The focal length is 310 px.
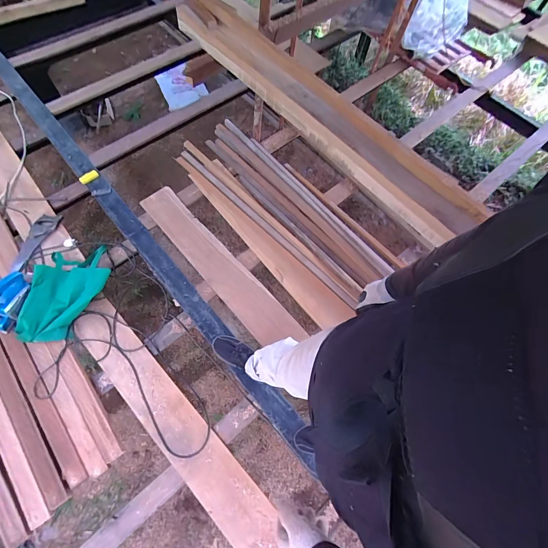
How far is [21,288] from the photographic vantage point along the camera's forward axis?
4.779 ft

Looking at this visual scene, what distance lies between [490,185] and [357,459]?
2250 mm

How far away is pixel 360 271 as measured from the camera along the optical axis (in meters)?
1.521

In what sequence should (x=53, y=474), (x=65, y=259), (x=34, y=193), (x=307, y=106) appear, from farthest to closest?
(x=34, y=193) → (x=65, y=259) → (x=53, y=474) → (x=307, y=106)

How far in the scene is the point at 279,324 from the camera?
1.417 m

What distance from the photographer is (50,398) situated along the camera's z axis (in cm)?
132.5

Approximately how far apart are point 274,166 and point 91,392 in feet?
4.824

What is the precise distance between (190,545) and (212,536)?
0.133m

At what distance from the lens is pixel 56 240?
64.14 inches

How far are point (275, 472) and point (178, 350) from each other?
1.057m

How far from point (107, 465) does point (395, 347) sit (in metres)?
1.385

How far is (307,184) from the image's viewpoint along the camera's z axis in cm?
177.4

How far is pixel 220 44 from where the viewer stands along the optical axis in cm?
106.7

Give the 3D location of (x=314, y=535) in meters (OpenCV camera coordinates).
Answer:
(0.064, 0.409, 0.481)

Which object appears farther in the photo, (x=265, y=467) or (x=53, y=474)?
(x=265, y=467)

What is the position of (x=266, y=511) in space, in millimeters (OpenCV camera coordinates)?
(-28, 929, 1200)

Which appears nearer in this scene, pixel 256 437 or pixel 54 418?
pixel 54 418

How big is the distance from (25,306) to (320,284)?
4.516 ft

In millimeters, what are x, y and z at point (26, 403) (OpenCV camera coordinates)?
(-1073, 562, 1312)

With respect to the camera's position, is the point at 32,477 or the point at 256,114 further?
the point at 256,114

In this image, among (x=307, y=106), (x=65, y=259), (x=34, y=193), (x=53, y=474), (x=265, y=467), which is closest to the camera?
(x=307, y=106)

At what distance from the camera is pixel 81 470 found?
1.200 meters

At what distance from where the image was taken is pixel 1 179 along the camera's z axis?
5.816ft
